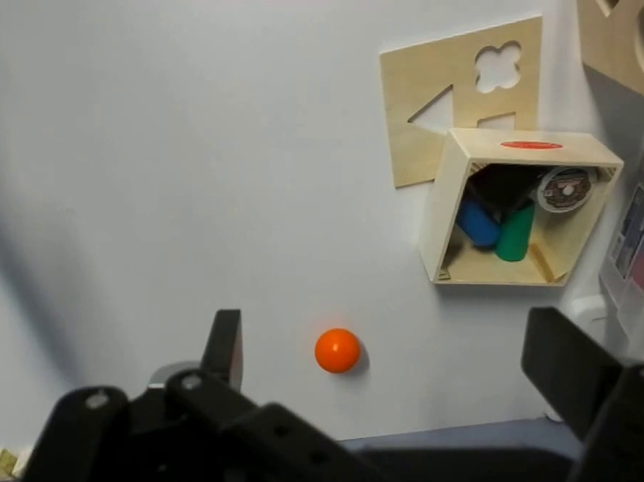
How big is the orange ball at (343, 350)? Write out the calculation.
True size: about 5.0 cm
Opposite edges: (315, 350), (360, 350)
Size in the image = 360 - 315 = 45 px
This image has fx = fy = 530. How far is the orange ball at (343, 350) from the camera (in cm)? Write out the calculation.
Distance from the camera = focal length * true size / size in the image = 530 * 5.0 / 45 = 58.9 cm
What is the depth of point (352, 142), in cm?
47.7
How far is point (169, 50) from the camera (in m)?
0.431
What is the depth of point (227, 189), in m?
0.503
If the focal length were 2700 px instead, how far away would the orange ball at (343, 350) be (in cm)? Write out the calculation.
Distance from the camera = focal length * true size / size in the image = 2700 * 5.0 / 45 = 300.0 cm
